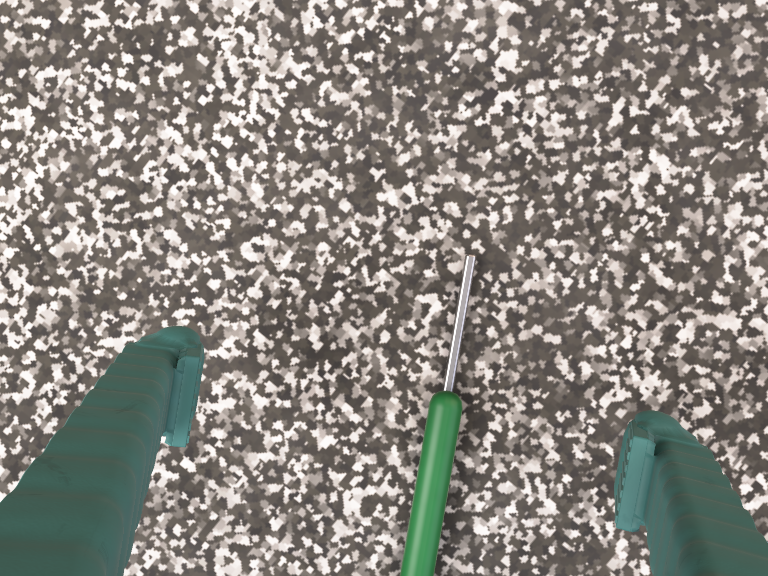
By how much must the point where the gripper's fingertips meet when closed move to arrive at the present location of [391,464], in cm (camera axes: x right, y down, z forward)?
(-0.6, 3.8, 6.0)

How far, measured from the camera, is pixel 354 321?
35.5 centimetres

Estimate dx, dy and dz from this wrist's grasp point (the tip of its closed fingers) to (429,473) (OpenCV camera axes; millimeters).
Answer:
(13, 38, 42)

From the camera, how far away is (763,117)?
340mm

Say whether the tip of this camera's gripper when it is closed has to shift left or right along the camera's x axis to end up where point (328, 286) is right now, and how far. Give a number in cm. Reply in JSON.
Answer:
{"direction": "left", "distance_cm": 4.1}

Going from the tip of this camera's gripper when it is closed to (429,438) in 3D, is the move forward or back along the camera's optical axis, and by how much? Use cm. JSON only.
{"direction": "forward", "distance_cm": 4.3}

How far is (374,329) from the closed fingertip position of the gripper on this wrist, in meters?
0.07

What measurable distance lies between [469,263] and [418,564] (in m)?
0.16

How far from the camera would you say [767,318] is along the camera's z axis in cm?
34.4

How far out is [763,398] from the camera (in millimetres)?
346

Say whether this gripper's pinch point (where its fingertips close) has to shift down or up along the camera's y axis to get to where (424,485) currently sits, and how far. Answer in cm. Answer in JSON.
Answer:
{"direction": "down", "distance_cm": 4.5}

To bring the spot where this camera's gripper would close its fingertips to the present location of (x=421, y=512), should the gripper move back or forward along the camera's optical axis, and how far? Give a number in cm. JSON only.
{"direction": "forward", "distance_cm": 4.3}

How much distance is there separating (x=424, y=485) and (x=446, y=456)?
0.02 meters

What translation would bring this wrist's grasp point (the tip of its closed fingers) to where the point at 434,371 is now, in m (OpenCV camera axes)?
(0.017, -0.014, 0.057)

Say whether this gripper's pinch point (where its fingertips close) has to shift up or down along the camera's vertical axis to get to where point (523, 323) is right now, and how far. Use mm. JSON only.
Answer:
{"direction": "up", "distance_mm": 41}

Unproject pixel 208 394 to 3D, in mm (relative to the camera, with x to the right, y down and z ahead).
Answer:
(-99, 60, 361)

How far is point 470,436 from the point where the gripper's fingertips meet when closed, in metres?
0.07

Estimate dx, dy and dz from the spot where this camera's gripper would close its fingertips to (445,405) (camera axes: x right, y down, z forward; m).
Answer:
(0.022, 0.002, 0.040)

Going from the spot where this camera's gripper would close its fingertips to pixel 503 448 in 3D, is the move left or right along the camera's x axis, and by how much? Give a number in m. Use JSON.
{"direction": "right", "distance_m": 0.055}
